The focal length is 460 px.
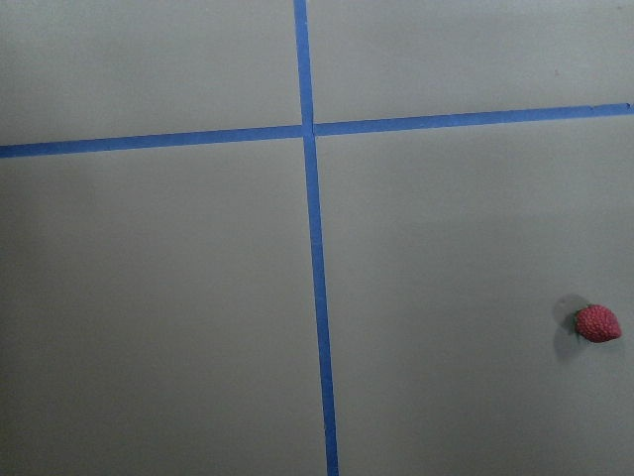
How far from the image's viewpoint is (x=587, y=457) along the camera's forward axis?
15.97 inches

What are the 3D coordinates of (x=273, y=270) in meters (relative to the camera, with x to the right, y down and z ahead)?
(-0.037, 0.025, 0.388)

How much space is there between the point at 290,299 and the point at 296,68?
0.190 metres

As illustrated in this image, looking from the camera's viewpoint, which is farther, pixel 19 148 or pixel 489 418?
pixel 489 418

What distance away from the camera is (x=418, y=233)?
1.268 feet

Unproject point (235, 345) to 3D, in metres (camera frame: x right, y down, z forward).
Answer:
(-0.070, 0.089, 0.393)

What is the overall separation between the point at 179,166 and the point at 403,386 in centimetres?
26.6

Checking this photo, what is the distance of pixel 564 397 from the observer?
1.314 ft

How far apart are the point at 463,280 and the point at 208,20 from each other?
298mm

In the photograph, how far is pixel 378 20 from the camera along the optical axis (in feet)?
1.217

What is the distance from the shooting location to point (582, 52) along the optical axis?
37.5cm

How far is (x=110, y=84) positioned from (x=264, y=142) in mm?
132

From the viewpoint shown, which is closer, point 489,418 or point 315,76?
point 315,76

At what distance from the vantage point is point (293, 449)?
40.2cm

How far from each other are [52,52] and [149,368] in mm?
272

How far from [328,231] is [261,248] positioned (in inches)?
2.29

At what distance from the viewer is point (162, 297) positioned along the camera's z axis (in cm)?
38.9

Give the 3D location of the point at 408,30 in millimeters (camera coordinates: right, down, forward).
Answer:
(74, -170, 372)

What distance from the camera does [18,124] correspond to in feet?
1.230

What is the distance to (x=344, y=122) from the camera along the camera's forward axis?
378mm
